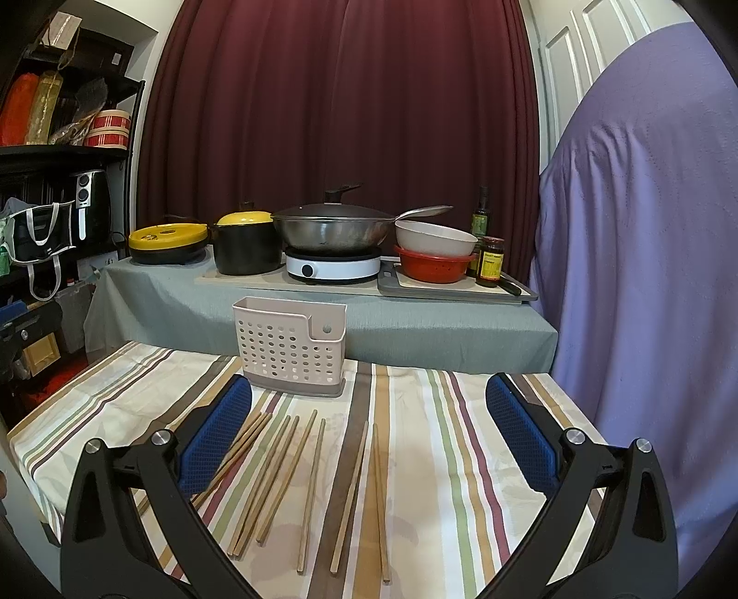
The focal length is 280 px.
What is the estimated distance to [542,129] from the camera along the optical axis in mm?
783

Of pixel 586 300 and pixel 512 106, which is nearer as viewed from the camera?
pixel 586 300

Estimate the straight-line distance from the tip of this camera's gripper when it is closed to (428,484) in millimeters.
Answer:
254

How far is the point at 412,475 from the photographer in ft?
0.981

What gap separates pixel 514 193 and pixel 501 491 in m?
0.886

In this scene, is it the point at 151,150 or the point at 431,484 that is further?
the point at 151,150

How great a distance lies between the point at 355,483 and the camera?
11.17 inches

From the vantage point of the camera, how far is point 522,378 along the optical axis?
512 mm

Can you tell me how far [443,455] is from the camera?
1.092 ft

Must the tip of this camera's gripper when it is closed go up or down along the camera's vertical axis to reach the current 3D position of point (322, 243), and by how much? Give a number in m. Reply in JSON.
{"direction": "up", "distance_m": 0.158}

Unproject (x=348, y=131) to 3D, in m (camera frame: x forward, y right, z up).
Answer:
(0.928, -0.081, 0.617)

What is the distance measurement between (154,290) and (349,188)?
630 mm

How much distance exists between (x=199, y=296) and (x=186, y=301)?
0.128 feet

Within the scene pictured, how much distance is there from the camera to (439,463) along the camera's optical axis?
12.51 inches

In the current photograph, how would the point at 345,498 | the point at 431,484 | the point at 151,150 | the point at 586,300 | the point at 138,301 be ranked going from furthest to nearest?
the point at 151,150 → the point at 138,301 → the point at 586,300 → the point at 431,484 → the point at 345,498

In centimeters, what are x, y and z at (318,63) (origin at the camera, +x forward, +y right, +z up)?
(84.6, -20.9, 94.4)

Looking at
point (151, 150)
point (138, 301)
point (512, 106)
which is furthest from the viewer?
point (151, 150)

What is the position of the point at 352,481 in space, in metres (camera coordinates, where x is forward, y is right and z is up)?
(0.286, -0.021, -0.219)

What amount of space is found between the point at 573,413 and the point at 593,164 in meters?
0.628

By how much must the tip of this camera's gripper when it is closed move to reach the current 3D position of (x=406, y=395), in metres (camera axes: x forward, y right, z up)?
(0.341, 0.061, -0.133)

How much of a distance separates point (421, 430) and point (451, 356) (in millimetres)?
247

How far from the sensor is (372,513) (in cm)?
24.2

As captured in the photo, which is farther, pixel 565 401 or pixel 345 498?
pixel 565 401

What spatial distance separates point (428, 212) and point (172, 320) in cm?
78.7

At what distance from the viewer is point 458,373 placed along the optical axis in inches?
21.11

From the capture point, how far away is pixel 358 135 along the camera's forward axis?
3.070ft

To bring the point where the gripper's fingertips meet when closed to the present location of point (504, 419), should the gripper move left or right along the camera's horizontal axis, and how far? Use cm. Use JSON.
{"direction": "right", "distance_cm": 5.0}
